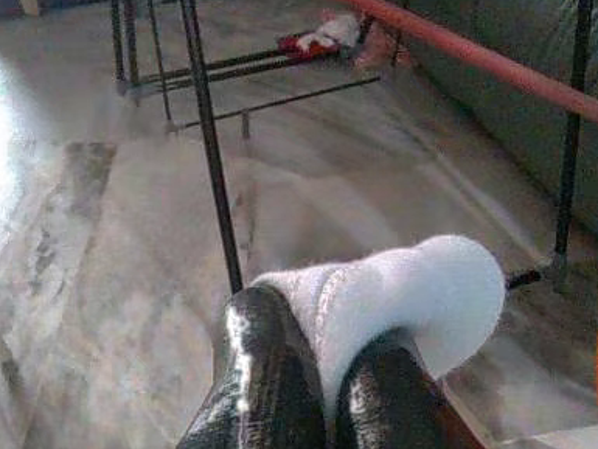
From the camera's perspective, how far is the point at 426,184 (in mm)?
1188

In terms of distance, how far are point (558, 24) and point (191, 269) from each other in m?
0.655

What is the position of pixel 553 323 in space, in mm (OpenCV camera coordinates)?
(389, 154, 974)

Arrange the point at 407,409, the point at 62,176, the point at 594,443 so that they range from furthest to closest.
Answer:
the point at 62,176 → the point at 594,443 → the point at 407,409

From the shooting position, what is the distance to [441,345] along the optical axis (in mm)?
89

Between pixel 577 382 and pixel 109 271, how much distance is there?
727 millimetres

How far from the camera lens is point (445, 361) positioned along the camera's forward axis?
0.091 meters

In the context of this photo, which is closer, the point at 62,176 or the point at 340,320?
the point at 340,320

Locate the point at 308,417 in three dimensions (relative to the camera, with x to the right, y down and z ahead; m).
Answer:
(0.001, 0.020, 0.064)

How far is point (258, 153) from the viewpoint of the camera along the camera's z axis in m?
1.222

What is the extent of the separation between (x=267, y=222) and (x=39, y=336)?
1.361 feet

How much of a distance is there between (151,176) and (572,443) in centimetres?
81.5

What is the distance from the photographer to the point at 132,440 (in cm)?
79.9

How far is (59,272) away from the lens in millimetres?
993

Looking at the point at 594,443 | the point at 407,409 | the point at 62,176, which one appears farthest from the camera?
the point at 62,176

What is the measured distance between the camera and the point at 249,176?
1174 millimetres

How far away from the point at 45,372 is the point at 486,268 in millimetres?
882

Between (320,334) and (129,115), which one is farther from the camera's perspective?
(129,115)

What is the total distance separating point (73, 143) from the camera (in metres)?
1.225

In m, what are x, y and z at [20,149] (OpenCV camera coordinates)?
(-0.536, -0.143, 1.201)

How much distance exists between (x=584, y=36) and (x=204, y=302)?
637mm

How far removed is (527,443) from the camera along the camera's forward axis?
829mm

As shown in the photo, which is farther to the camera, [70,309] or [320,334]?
[70,309]
